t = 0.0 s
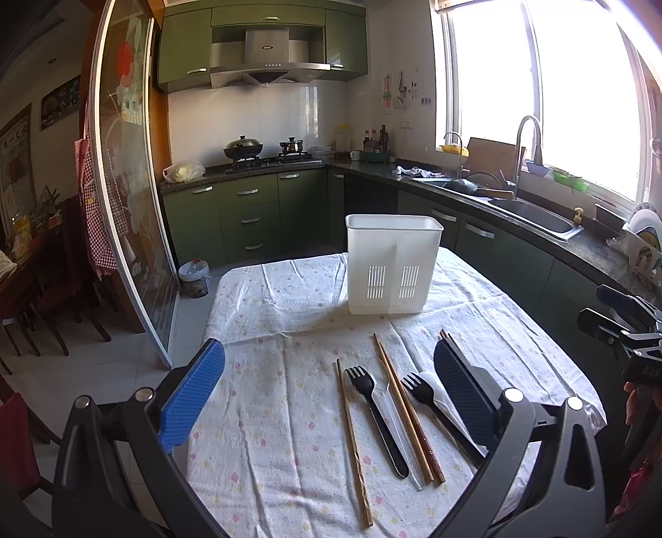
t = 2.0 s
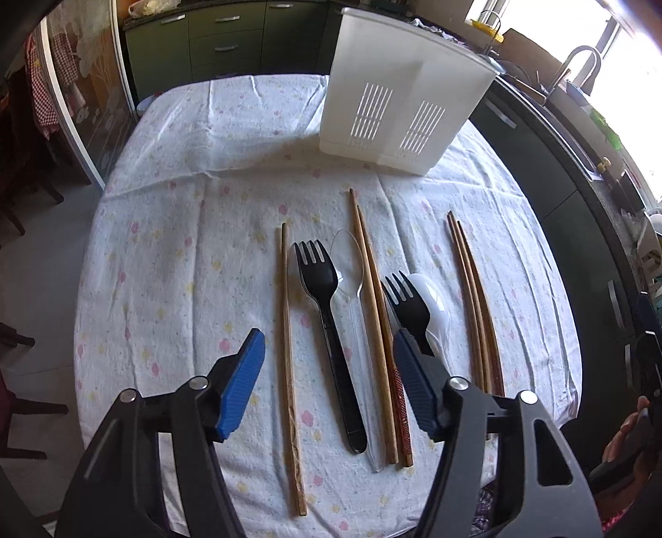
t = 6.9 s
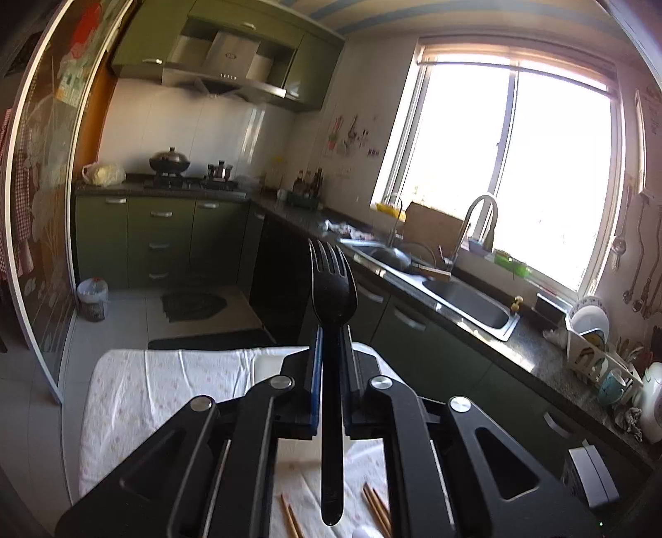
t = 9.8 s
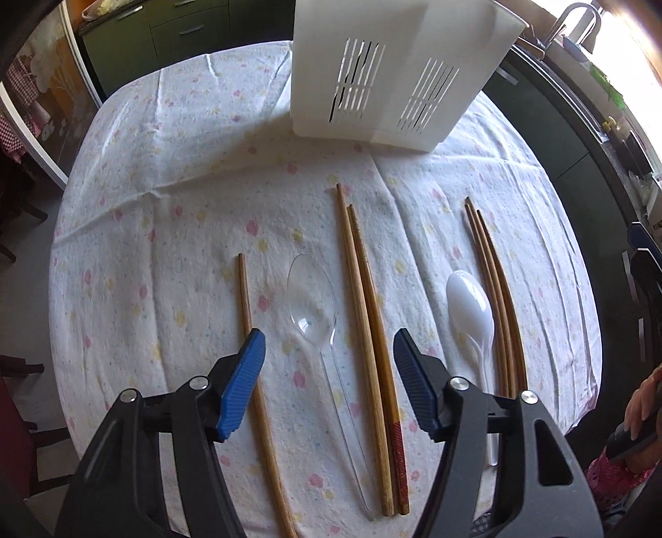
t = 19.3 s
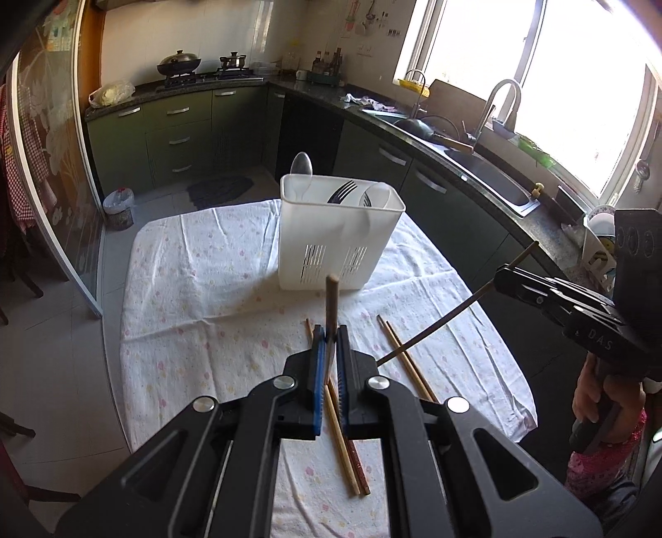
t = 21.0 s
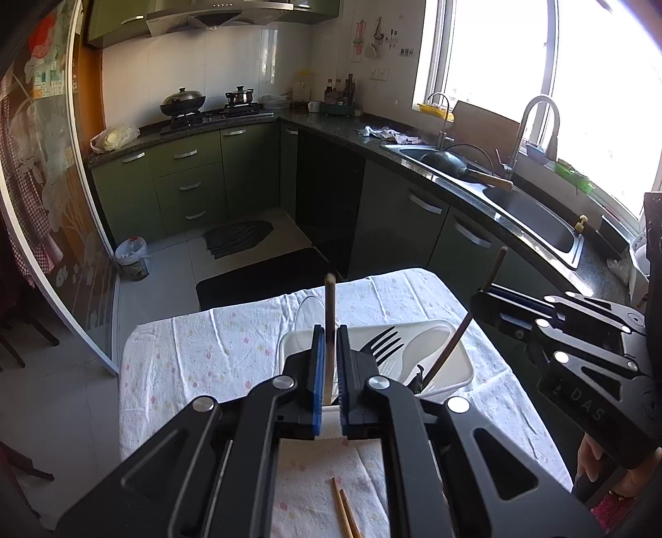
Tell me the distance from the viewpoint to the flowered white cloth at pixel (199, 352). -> 320mm
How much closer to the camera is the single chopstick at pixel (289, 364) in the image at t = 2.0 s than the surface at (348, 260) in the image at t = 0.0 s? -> 218mm
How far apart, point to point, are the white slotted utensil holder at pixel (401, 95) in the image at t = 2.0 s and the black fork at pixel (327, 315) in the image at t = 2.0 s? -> 196mm
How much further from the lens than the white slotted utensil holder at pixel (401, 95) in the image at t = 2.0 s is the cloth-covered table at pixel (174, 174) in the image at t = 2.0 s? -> 33mm
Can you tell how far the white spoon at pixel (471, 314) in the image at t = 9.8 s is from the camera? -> 163mm
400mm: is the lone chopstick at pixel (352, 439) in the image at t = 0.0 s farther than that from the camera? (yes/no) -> no
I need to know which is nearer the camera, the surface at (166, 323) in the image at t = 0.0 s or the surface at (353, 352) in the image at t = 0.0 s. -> the surface at (353, 352) in the image at t = 0.0 s
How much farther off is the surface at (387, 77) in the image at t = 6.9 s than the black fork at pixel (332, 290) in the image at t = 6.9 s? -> 1284mm
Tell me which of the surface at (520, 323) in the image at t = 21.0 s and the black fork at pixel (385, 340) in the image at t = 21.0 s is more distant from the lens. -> the black fork at pixel (385, 340) in the image at t = 21.0 s
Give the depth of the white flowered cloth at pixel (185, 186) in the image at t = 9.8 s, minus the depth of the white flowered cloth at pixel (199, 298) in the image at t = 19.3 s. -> -167mm
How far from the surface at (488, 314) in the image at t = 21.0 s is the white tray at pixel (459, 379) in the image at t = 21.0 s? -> 69mm
